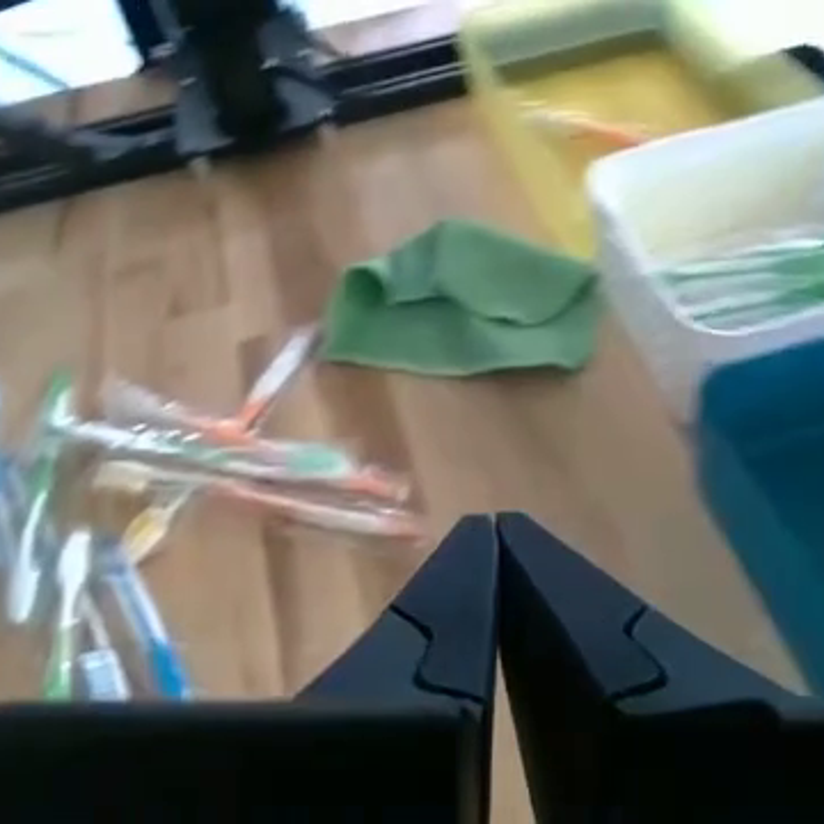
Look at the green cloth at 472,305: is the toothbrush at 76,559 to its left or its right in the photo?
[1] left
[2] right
[1] left
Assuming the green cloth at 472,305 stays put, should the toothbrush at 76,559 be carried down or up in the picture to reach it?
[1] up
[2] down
[1] up
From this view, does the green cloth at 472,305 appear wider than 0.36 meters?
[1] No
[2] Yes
[1] No
